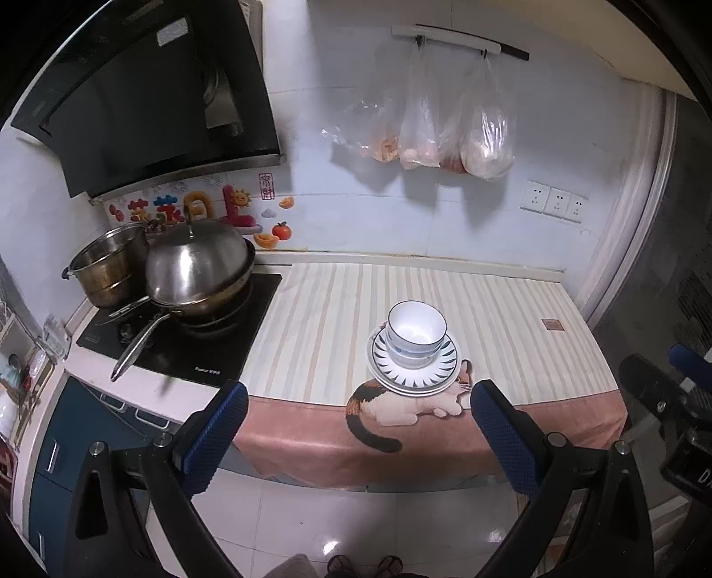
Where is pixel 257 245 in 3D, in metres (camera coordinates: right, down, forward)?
(-0.315, -0.177, 0.812)

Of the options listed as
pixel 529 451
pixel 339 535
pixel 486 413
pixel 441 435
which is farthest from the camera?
pixel 339 535

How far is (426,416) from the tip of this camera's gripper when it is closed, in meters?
0.413

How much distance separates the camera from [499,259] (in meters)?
0.786

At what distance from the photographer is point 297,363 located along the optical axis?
0.564m

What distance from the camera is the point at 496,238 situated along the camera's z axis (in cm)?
73.8

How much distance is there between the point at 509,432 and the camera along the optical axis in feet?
0.253

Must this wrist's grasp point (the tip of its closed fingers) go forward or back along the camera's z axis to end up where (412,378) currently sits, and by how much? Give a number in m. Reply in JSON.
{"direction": "forward", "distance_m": 0.383}

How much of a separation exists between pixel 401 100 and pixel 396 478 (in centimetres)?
79.3

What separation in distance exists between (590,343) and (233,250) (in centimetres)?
100.6

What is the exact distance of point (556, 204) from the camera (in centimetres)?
62.7

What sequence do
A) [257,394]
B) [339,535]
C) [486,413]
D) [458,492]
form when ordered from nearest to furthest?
[486,413]
[257,394]
[339,535]
[458,492]

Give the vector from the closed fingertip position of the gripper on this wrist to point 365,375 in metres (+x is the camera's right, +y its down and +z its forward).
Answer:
(0.016, 0.118, 0.416)

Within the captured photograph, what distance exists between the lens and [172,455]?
0.201ft

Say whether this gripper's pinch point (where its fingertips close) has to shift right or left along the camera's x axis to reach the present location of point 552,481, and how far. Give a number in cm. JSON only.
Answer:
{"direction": "right", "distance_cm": 5.4}

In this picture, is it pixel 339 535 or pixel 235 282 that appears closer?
pixel 235 282

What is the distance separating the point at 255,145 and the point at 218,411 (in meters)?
0.618

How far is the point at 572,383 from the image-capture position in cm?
50.1

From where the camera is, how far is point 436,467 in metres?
0.451

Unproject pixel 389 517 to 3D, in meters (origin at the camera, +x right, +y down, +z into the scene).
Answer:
(0.128, 0.885, 0.861)

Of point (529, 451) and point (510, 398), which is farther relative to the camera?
point (510, 398)

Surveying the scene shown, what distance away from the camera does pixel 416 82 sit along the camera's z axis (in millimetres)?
426

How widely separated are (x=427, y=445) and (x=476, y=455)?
0.108 m

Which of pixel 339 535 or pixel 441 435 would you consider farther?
pixel 339 535

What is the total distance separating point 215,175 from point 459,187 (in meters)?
0.680

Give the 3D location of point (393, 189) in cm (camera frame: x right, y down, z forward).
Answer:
(9.3, -29.3, 67.0)

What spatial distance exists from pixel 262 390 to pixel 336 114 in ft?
1.989
